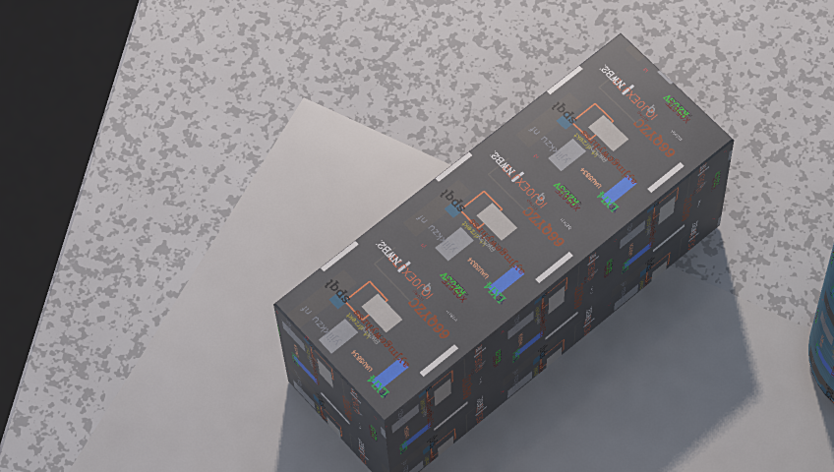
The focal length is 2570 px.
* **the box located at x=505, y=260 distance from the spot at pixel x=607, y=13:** 192 mm
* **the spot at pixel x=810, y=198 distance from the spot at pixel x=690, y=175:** 106 mm
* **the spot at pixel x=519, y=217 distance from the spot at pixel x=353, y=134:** 138 mm
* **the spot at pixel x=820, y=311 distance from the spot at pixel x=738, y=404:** 64 mm
